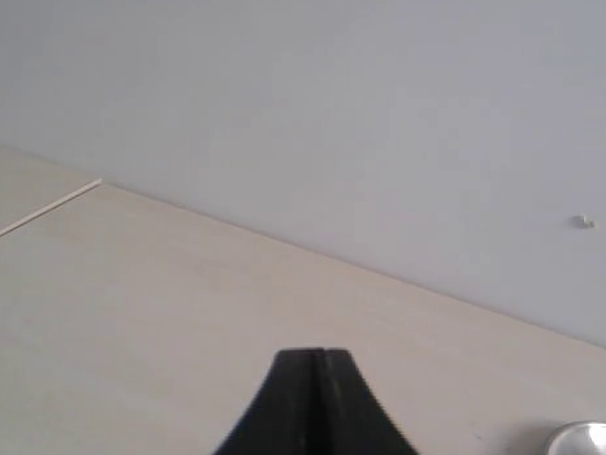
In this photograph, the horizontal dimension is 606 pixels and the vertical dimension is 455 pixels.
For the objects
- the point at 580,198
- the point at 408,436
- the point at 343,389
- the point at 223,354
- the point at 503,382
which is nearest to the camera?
the point at 343,389

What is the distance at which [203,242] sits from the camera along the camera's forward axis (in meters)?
0.68

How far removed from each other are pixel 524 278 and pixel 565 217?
0.260 feet

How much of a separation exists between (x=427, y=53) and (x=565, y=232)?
22.5 centimetres

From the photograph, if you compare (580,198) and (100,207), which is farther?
(100,207)

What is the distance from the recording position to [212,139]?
2.284ft

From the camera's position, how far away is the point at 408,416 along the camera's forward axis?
492 mm

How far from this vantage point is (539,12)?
1.837ft

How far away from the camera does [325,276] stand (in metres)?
0.68

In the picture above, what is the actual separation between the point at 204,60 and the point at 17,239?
0.825 feet

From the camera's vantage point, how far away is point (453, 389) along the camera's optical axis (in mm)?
541

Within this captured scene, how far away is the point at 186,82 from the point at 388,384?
1.219ft

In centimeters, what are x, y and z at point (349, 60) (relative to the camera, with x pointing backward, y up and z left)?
(-62.0, 16.2, -4.5)

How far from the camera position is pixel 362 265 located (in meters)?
0.72

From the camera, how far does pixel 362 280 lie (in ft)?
2.27

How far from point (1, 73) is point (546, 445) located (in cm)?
66.5

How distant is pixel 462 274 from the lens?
69.0 cm

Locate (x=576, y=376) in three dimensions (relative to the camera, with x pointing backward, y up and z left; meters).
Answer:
(-0.618, -0.143, -0.263)

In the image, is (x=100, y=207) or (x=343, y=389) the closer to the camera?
(x=343, y=389)

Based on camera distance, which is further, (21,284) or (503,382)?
(503,382)

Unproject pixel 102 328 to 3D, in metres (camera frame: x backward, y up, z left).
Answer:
(-0.500, -0.078, 0.155)

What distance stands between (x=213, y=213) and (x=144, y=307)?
0.22 m

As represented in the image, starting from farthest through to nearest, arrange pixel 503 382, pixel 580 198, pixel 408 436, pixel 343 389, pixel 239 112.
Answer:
pixel 239 112 > pixel 580 198 > pixel 503 382 > pixel 408 436 > pixel 343 389
